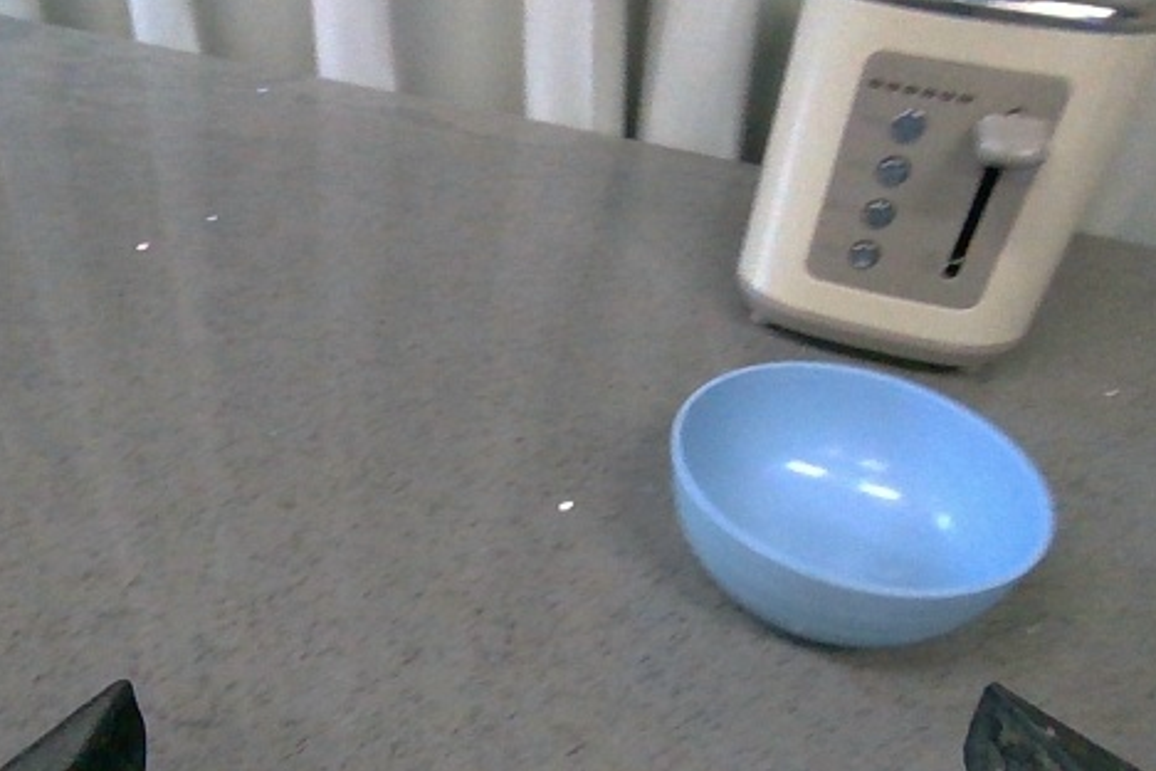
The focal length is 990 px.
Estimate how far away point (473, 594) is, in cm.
37.9
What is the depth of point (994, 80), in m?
0.419
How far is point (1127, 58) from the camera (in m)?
0.405
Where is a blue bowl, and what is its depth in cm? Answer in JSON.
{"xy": [858, 507], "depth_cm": 40.8}
